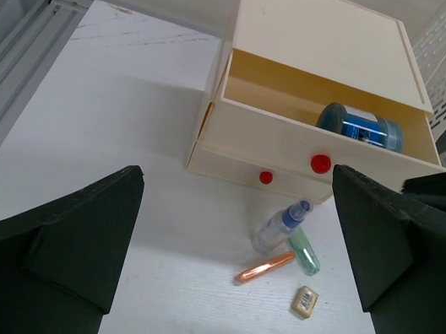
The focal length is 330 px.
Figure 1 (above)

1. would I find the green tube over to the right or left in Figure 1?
Right
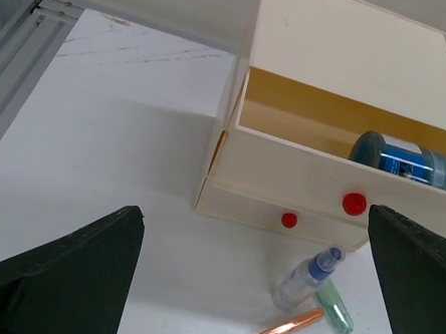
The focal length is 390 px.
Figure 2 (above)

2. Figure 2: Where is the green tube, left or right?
Right
